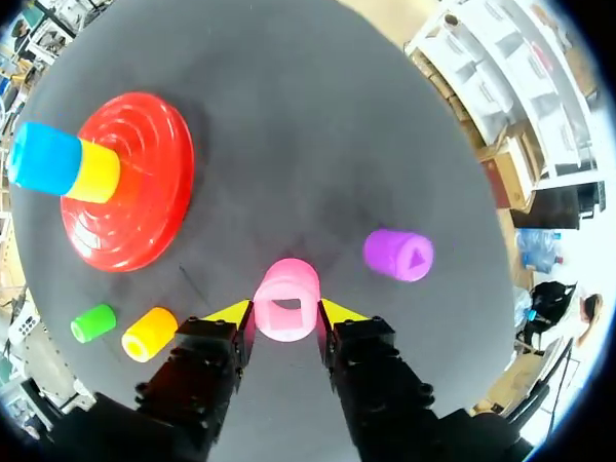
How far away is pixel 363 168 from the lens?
0.582 feet

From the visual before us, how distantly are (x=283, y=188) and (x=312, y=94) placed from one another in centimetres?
9.2

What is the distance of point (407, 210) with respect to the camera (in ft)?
0.606

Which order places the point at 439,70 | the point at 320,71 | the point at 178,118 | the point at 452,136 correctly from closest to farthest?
the point at 178,118 → the point at 320,71 → the point at 452,136 → the point at 439,70

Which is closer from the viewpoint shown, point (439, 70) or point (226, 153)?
point (226, 153)

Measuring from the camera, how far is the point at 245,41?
6.12 inches

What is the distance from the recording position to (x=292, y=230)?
0.566ft

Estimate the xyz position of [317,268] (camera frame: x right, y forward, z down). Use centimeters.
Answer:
(0.8, 17.6, 3.1)

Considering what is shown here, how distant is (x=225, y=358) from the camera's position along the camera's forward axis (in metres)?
0.064

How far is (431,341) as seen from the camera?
7.84 inches

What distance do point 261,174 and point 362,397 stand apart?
16.1 centimetres

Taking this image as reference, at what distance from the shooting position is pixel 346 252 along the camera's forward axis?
0.588 ft

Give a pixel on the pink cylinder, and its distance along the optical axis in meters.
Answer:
(286, 294), 0.110 meters

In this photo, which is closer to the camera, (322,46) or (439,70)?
(322,46)

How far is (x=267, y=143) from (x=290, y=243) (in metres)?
0.085

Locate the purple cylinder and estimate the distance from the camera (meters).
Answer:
[397,254], 0.132 meters

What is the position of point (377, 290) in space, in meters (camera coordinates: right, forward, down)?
(0.063, 0.185, 0.053)

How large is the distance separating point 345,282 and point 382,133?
13.8 centimetres

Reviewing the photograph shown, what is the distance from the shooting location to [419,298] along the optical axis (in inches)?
7.55
